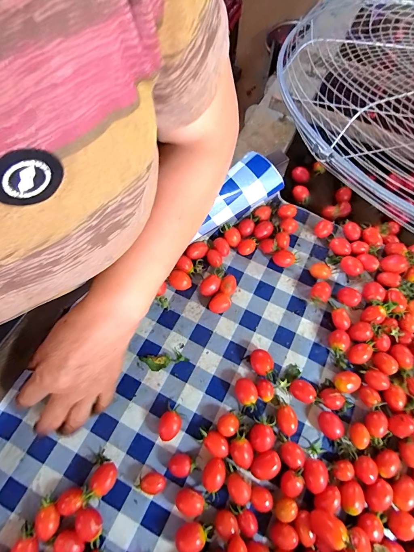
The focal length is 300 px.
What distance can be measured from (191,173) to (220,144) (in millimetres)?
41

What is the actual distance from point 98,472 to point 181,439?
9.3cm

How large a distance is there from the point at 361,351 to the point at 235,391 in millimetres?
170

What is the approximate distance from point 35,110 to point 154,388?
314mm

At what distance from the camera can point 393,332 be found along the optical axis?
0.391 meters

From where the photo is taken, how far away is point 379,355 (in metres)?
0.383

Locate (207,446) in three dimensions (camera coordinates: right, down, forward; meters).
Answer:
(0.000, 0.189, 0.334)

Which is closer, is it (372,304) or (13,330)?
(13,330)

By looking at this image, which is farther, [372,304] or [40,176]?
[372,304]

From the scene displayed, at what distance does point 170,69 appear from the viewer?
7.52 inches

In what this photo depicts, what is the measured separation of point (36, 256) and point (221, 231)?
11.49 inches

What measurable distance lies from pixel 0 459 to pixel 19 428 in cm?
3.3

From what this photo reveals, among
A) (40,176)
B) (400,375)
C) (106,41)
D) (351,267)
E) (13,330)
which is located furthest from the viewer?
(351,267)

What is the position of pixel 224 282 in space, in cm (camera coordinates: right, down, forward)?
(2.4, 0.9, 41.3)

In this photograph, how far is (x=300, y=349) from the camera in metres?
0.396

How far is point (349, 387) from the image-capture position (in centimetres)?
36.5

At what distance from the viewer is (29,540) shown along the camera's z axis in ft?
0.977

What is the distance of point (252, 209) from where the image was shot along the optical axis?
0.462m

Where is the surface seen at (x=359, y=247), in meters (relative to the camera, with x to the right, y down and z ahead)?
(0.227, -0.042, 0.449)

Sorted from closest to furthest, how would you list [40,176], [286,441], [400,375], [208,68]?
[40,176] → [208,68] → [286,441] → [400,375]

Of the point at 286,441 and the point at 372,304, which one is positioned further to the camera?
the point at 372,304

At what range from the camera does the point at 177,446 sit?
13.70 inches

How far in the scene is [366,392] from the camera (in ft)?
1.198
